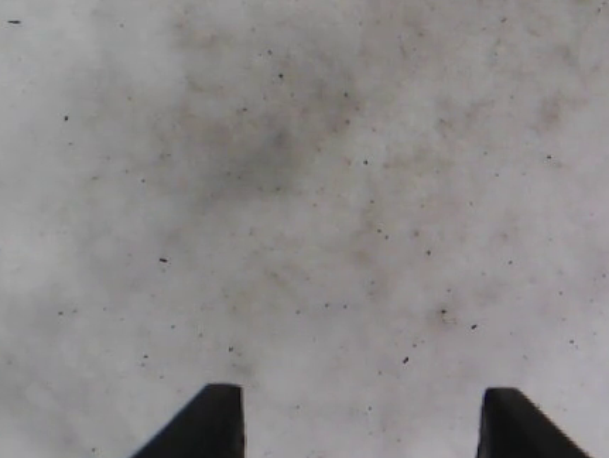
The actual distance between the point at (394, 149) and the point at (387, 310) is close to 4.9 cm.
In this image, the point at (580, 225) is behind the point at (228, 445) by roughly 11.2 cm.
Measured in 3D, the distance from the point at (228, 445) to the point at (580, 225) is 15.4 cm.
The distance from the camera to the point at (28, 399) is 19.6 cm.
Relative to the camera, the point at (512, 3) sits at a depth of 21.9 cm.
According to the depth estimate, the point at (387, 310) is 21.0 cm from the camera.
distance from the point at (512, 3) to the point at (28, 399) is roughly 18.4 cm
